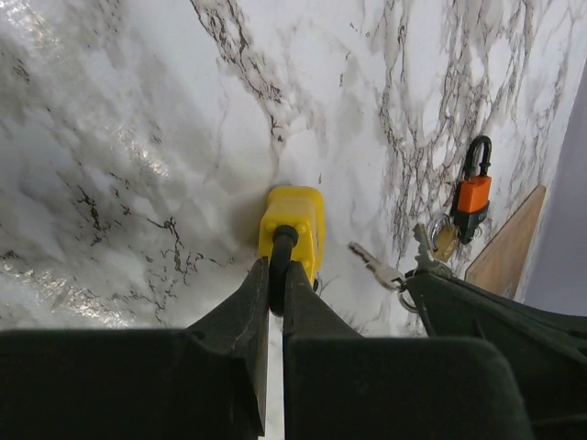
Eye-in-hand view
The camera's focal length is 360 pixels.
Prompt: depth of point <522, 280>
[inches]
Response: 30.0

Prompt: What is the distance between point <98, 128> and point <231, 290>, measured point to point? [inches]
Response: 4.1

Prompt: How far away from the viewer does point <240, 196> sit? [inches]
Response: 6.8

Prompt: If I'm looking through this camera, how far away is point <98, 128>? [inches]
Response: 4.8

Prompt: Tell me the distance between point <34, 324> and point <110, 295>. [inches]
Response: 1.1

Prompt: Work out how much farther point <231, 290> lies from the camera than point <110, 295> does. [inches]
Response: 1.8

